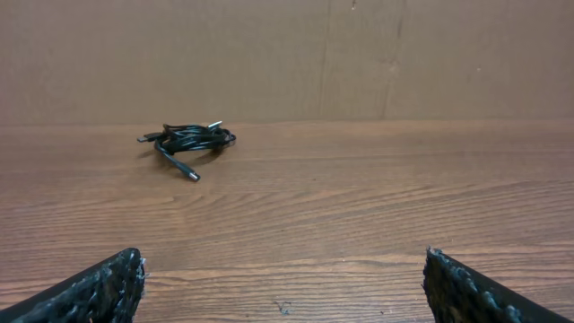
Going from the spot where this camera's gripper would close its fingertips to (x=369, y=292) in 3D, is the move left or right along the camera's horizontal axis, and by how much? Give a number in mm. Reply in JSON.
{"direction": "right", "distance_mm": 78}

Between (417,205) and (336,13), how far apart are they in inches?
14.65

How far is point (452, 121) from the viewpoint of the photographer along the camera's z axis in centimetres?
64.6

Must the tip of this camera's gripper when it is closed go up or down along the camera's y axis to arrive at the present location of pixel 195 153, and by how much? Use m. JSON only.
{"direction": "up", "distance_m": 0.048}

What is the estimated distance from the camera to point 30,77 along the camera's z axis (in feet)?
1.72

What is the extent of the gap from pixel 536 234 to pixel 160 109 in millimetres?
628

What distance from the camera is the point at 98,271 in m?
0.07

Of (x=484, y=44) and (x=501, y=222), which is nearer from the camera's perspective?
(x=501, y=222)

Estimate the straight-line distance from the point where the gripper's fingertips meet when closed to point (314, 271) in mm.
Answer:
214

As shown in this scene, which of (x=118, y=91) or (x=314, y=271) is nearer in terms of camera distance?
(x=314, y=271)

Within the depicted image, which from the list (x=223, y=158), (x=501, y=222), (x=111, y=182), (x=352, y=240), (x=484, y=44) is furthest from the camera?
(x=484, y=44)

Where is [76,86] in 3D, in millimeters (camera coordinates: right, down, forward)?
(-396, -142, 541)

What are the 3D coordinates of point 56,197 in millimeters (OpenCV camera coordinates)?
(-303, 47, 379)

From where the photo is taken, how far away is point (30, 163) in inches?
17.64

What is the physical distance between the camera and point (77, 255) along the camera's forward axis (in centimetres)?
30.0

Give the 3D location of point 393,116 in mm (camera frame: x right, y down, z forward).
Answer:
(233, -102, 643)

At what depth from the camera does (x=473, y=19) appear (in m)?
0.56

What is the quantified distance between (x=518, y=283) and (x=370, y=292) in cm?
15.2

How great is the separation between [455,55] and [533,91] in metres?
0.23

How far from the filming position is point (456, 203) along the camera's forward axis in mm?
395

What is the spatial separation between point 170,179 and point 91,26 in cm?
31.8

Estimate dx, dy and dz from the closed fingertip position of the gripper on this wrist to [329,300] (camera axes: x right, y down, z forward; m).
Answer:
(0.039, 0.093, 0.171)

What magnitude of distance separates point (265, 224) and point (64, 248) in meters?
0.21

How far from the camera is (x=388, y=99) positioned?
0.62 metres

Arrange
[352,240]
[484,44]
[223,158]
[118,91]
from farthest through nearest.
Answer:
[484,44], [118,91], [223,158], [352,240]

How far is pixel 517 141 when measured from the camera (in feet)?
1.86

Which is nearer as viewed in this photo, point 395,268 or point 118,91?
point 395,268
